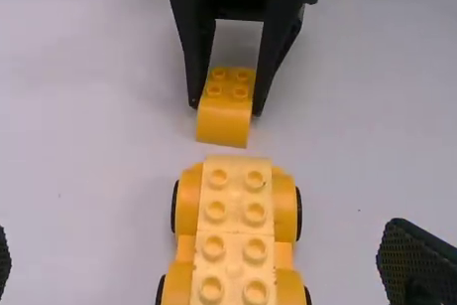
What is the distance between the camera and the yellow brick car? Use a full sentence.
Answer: The camera sees the yellow brick car at a depth of 144 mm.
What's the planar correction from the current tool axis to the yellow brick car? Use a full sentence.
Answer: Centering the claw on the yellow brick car means moving it 14 mm to the right and 51 mm down.
